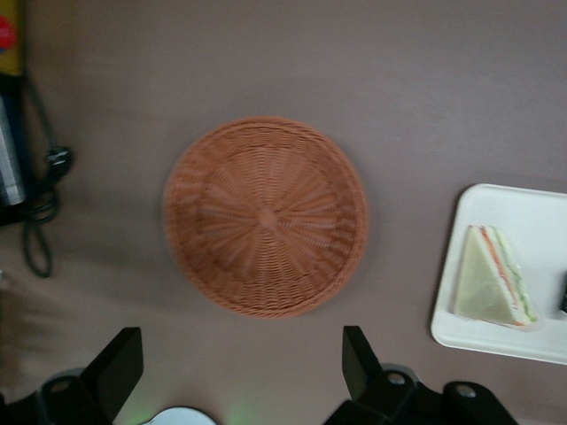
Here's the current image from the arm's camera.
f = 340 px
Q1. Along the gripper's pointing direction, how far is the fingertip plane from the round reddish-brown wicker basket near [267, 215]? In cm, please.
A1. around 37.1 cm

